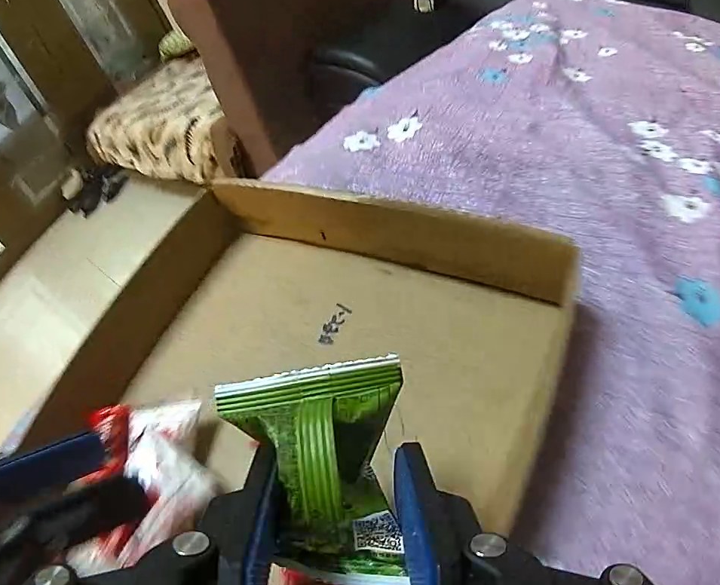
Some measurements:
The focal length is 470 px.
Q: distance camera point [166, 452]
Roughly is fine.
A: approximately 0.17 m
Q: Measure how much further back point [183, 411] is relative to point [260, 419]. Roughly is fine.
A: approximately 0.07 m
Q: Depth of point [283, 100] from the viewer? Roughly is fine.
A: approximately 1.24 m
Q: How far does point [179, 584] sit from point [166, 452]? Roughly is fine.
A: approximately 0.12 m
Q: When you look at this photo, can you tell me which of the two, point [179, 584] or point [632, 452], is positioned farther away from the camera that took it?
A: point [632, 452]
